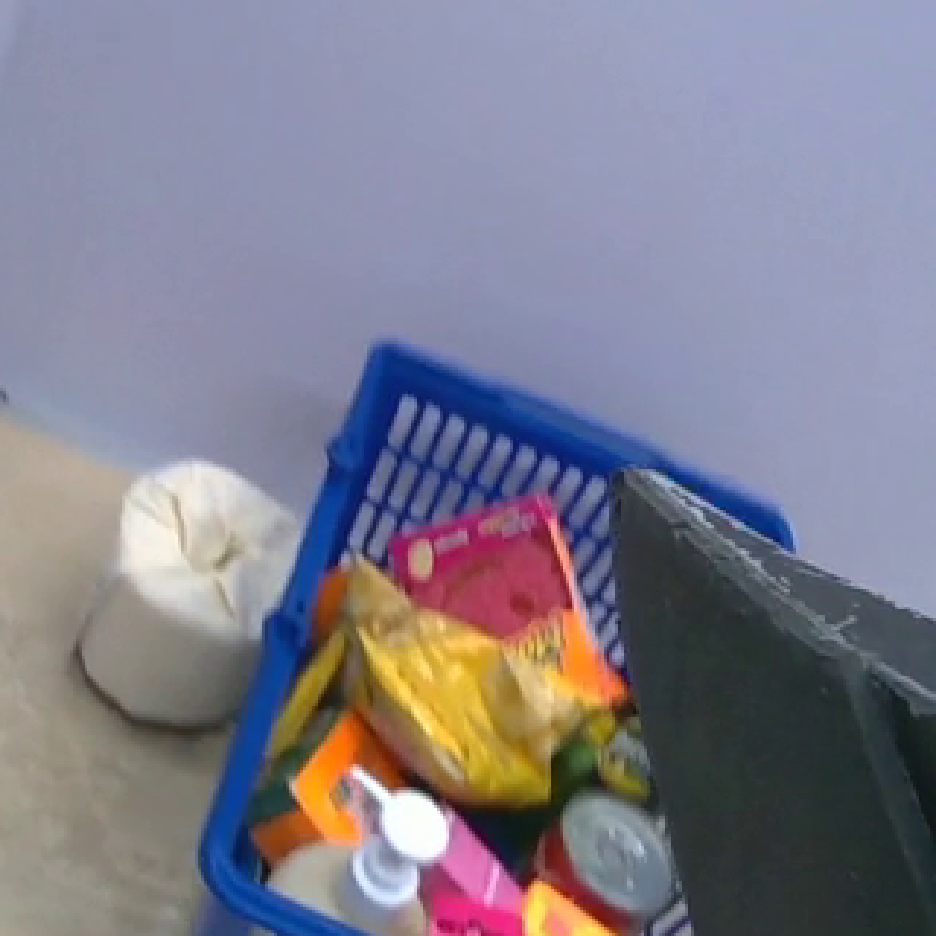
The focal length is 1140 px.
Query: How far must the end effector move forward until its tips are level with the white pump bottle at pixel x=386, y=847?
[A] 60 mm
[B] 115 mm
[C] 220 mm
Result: [A] 60 mm
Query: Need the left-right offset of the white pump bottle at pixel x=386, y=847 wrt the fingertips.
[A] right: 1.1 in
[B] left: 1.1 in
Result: [A] right: 1.1 in
